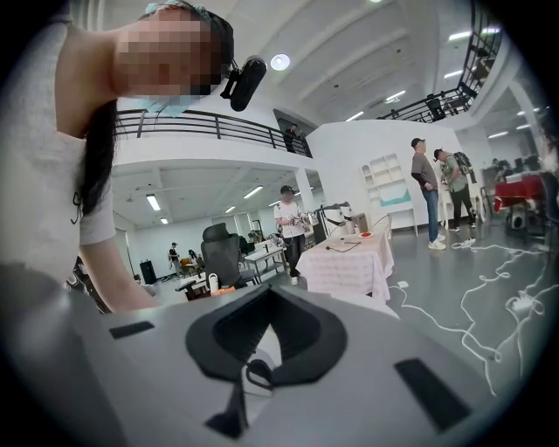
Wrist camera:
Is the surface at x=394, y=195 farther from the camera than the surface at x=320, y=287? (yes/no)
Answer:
Yes
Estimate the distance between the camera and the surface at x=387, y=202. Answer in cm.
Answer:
244
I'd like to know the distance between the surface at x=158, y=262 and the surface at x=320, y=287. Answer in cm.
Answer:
585
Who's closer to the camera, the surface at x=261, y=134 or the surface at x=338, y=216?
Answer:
surface at x=338, y=216
